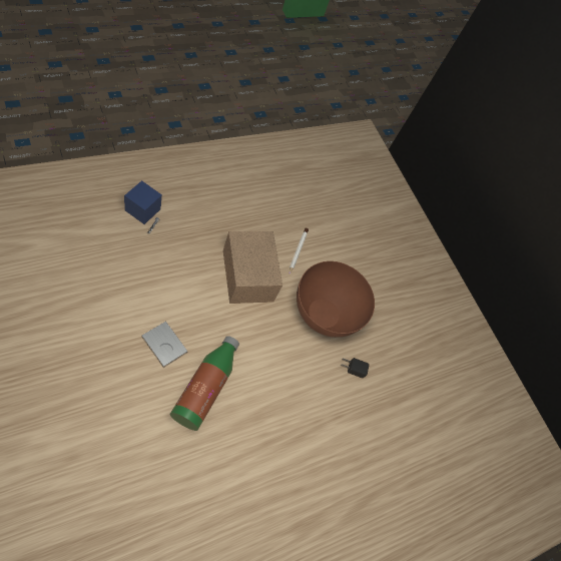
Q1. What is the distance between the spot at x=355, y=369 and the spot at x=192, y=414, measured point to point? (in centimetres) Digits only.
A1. 32.9

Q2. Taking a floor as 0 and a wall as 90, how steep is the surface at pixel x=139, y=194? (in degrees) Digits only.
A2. 0

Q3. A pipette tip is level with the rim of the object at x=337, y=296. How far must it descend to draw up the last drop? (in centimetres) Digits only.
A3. 8.0

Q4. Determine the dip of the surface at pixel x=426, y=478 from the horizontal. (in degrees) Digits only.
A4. 0

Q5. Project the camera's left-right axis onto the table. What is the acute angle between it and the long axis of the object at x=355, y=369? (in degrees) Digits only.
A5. 16

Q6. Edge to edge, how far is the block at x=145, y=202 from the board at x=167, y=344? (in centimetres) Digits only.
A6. 22.2

